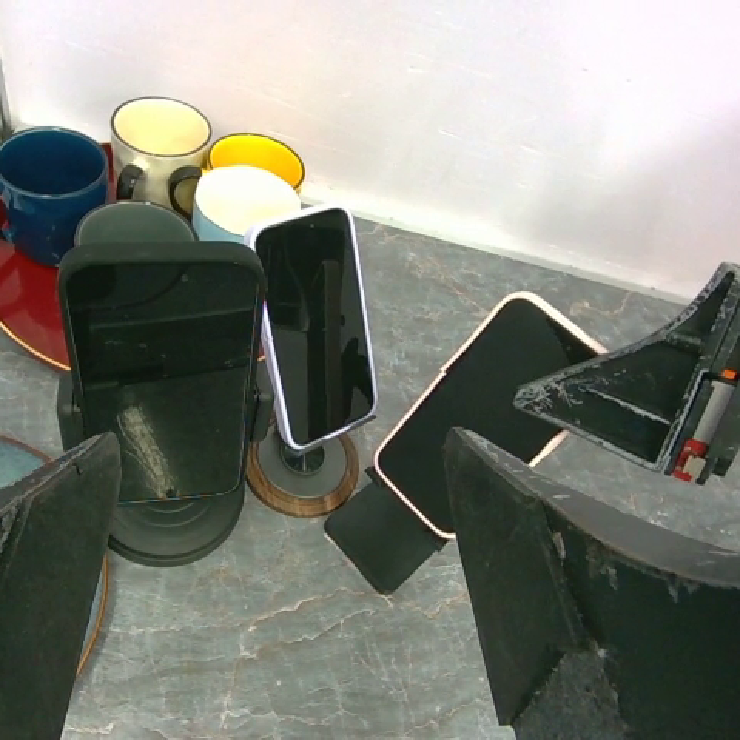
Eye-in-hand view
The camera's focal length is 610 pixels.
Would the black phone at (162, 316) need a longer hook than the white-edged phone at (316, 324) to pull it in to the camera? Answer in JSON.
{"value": "no"}
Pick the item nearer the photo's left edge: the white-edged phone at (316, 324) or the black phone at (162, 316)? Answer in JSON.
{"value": "the black phone"}
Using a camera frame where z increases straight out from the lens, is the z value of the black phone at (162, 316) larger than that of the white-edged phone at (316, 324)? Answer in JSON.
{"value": "no"}
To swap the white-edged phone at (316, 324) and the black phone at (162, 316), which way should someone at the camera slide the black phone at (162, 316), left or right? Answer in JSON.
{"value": "right"}
